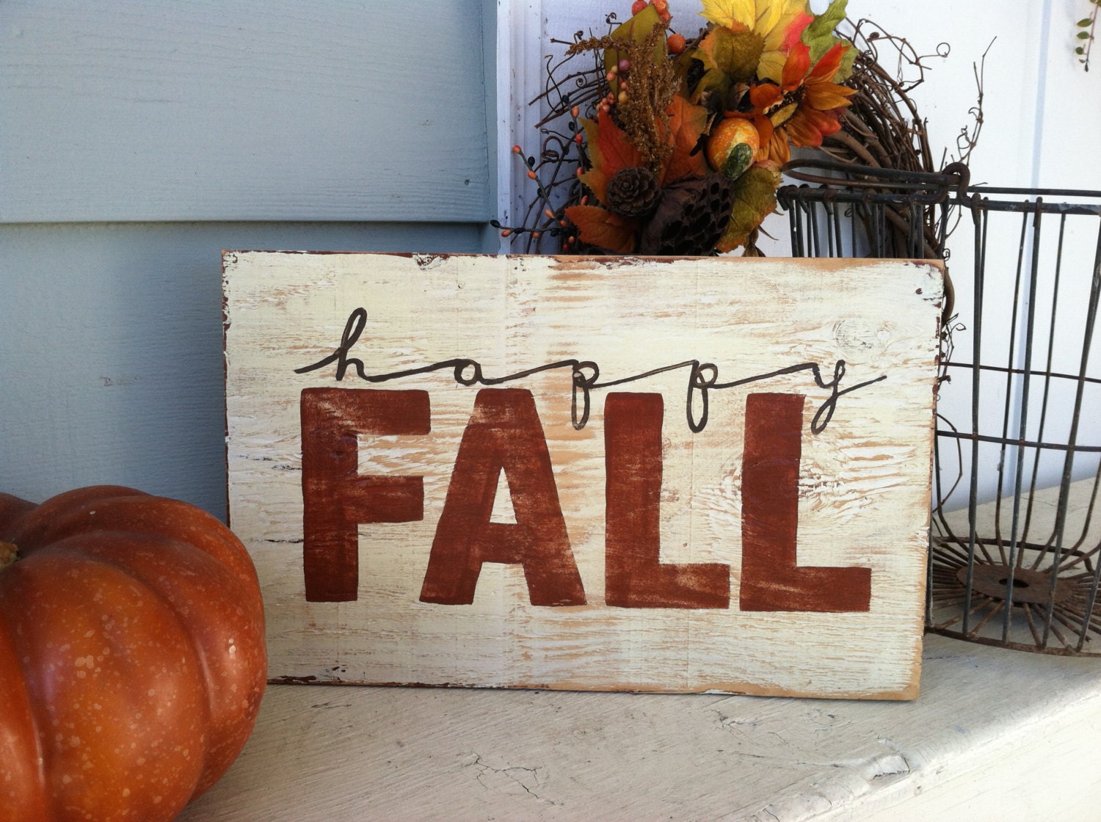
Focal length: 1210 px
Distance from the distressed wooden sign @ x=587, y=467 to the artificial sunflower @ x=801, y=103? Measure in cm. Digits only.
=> 28.1
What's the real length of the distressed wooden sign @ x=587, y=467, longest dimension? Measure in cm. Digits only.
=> 39.9
